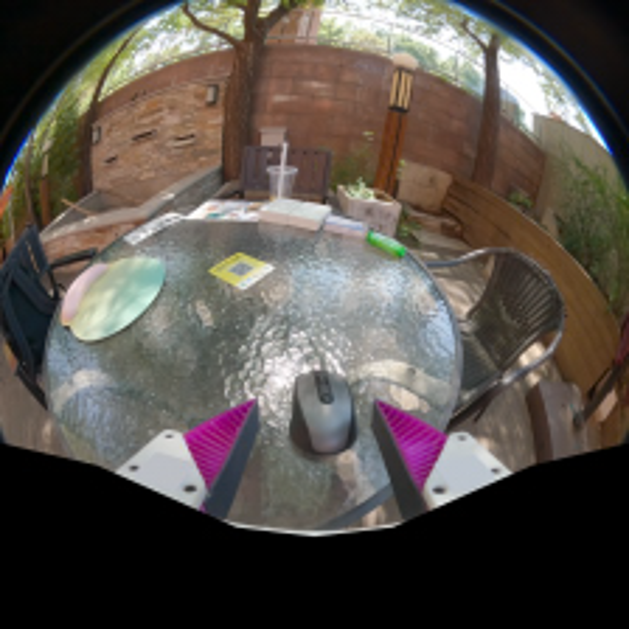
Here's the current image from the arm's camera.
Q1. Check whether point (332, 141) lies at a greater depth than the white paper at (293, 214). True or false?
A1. true

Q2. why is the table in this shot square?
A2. It isn't square, the glass tabletop is round.

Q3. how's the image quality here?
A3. It's a low-res, slightly soft fisheye view in daylight, with a bright sky and black borders.

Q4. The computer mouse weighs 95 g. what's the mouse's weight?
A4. 95 g

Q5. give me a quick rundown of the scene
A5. It's an outdoor patio with a textured glass table, chairs around it, and walls, trees and a post lamp behind. Various small items are spread over the tabletop, and two gripper fingers reach in from the bottom of the frame.

